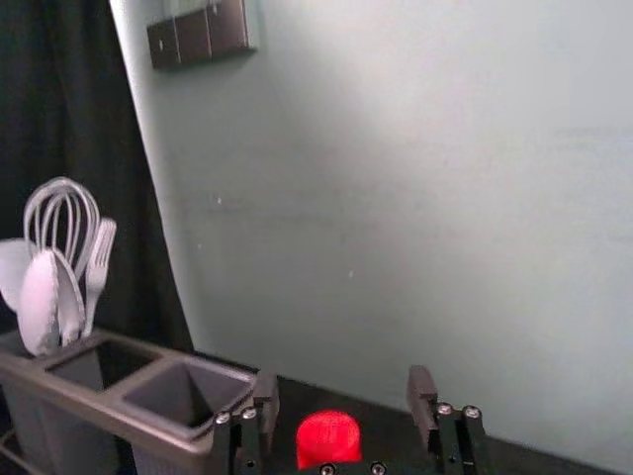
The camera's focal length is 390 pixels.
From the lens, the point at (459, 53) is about 58.3 centimetres away.
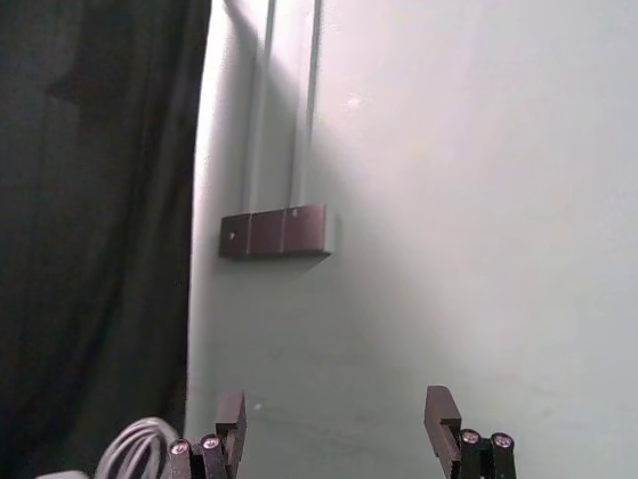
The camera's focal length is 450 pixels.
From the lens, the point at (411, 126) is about 78.9 centimetres away.
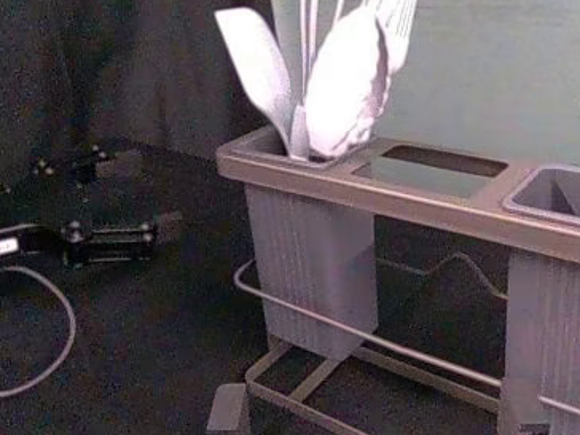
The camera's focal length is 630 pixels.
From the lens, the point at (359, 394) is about 39.4 centimetres away.
